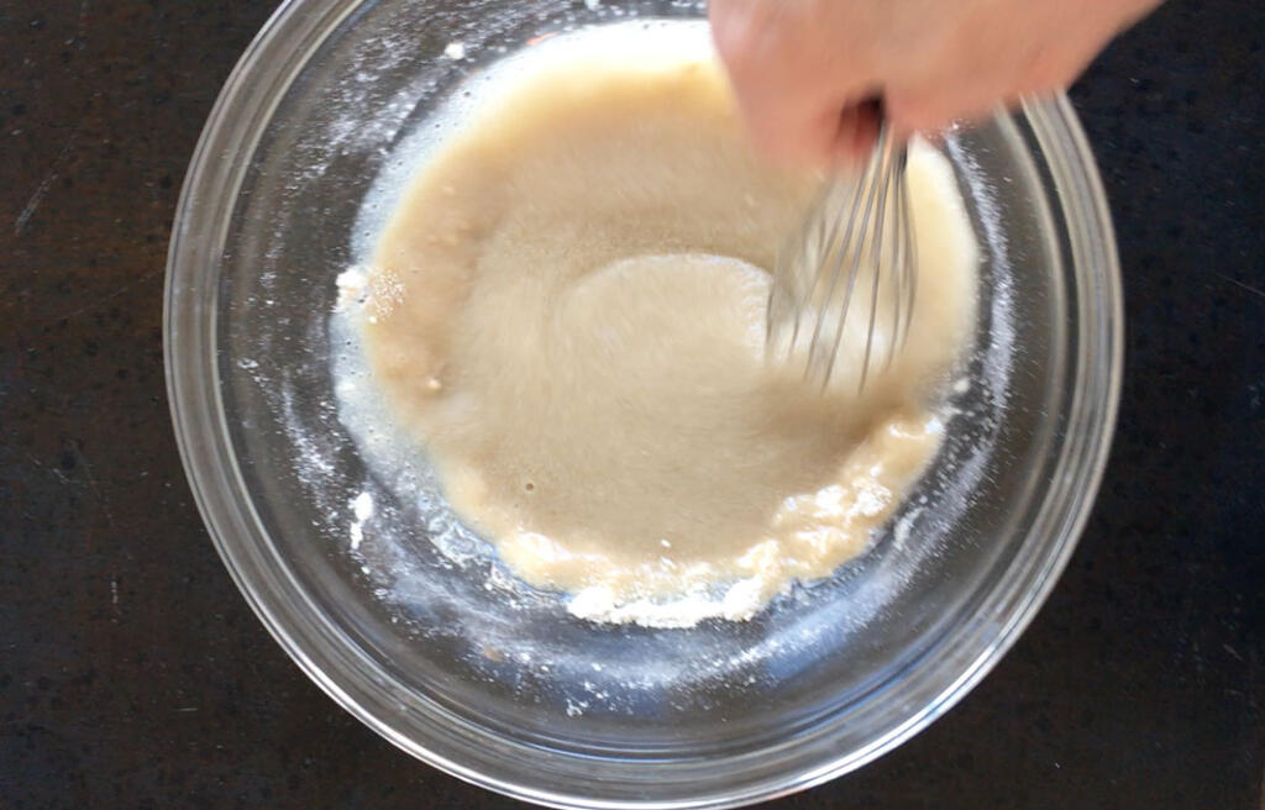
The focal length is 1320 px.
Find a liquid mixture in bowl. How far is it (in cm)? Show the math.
Location: (644, 345)
Opposite edges: (441, 148), (856, 552)
Apparent size = sqrt((856 - 441)^2 + (552 - 148)^2) = 579 px
Physical size: about 15.5 cm
Depth = focal length * physical size / apparent size = 1320 * 15.5 / 579 = 35.3 cm
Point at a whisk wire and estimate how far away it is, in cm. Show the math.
Location: (843, 268)
Opposite edges: (812, 377), (891, 133)
Apparent size = sqrt((891 - 812)^2 + (377 - 133)^2) = 256 px
Physical size: about 6.7 cm
Depth = focal length * physical size / apparent size = 1320 * 6.7 / 256 = 34.5 cm
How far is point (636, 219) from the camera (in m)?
0.359
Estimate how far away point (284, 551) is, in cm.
33.6
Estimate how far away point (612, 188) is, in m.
0.357
